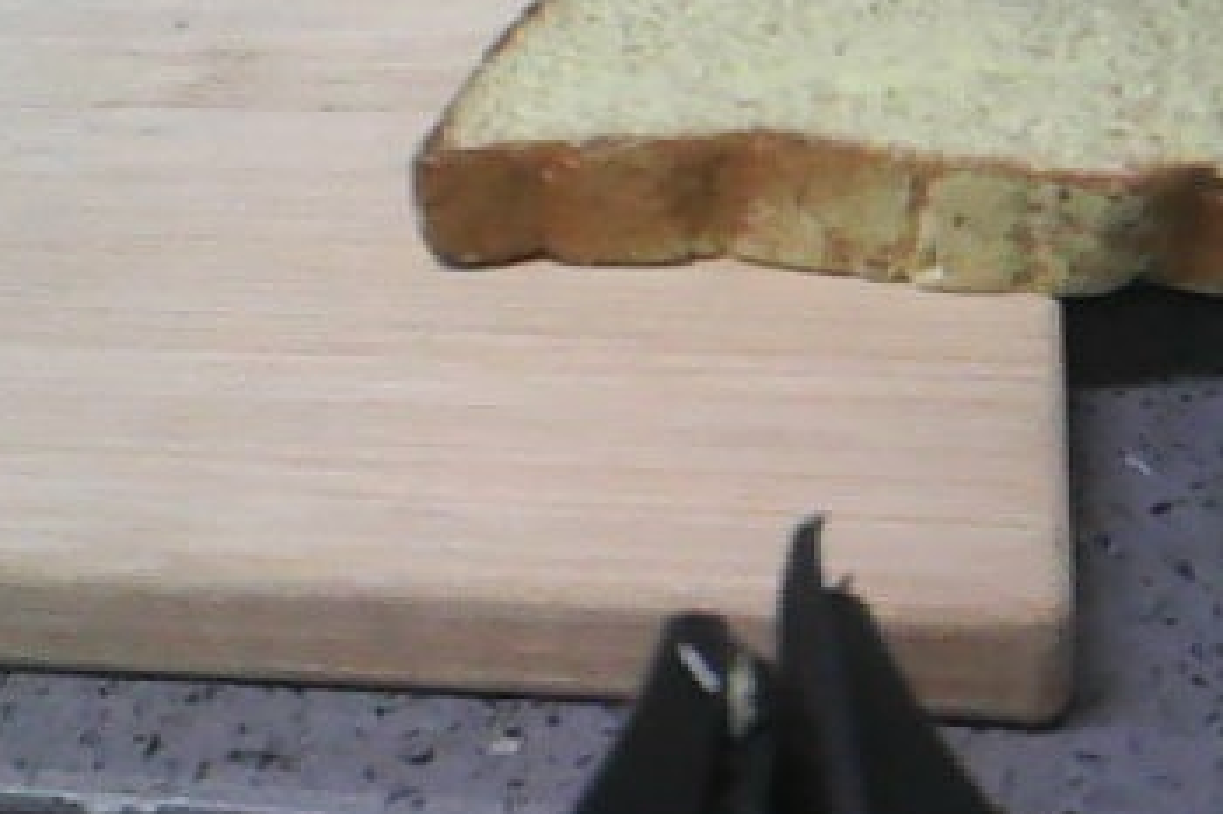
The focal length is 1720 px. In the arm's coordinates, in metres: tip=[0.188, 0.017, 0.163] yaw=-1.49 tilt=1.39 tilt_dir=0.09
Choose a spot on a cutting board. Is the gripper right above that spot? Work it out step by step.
Cutting board: pixel (54, 344)
Where the gripper would land: below the image
Error right in the image: about -0.098 m
Error up in the image: about 0.111 m
Image right, in the arm's axes = (cos(yaw), sin(yaw)) = (cos(-1.49), sin(-1.49)) = (0.081, -0.997)
Image up, in the arm's axes = (-sin(yaw), cos(yaw)) = (0.997, 0.081)
Move = error right * image right + error up * image up = -0.098 * (0.081, -0.997) + 0.111 * (0.997, 0.081) = (0.103, 0.107) m
Target = tip + move = (0.188, 0.017) + (0.103, 0.107) = (0.291, 0.124) m
Length of the move = sqrt(0.103^2 + 0.107^2) = 0.149 m
Lined up (within 0.02 m)? 0.149 >= 0.02, so no
